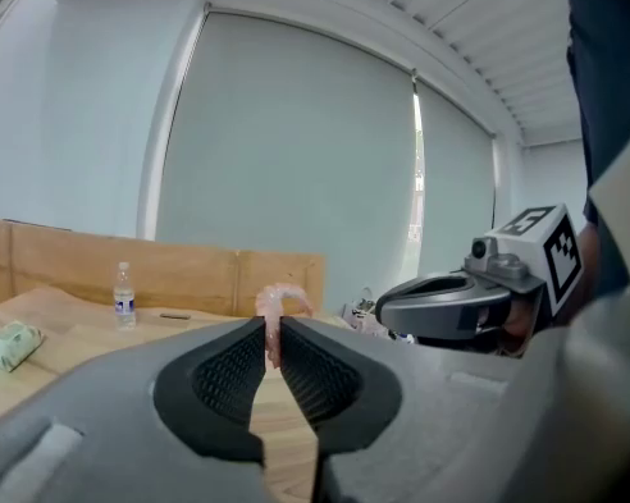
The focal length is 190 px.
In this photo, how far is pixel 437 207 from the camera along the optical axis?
1638 mm

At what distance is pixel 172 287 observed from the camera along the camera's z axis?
66.3cm

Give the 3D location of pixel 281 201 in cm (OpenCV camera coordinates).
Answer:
(-18.8, -28.3, 105.3)

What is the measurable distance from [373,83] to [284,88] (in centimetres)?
77.4

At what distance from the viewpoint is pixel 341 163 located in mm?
1179

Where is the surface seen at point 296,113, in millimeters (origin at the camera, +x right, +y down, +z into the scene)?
(-86, -839, 995)

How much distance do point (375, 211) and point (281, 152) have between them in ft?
2.535

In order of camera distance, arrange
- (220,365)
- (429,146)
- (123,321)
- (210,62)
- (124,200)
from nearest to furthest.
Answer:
(220,365) → (123,321) → (124,200) → (210,62) → (429,146)

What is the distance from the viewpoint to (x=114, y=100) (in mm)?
424

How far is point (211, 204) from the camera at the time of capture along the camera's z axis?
2.911 ft

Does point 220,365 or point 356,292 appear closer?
point 220,365

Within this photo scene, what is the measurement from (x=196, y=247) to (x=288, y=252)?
40.5cm

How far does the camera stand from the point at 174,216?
0.809 meters

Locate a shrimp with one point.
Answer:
[275,307]

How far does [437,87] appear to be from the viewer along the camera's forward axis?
57.31 inches

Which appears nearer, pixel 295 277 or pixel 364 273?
pixel 295 277

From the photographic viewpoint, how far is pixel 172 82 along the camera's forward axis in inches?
23.74

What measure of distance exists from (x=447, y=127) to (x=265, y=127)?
1.881 meters
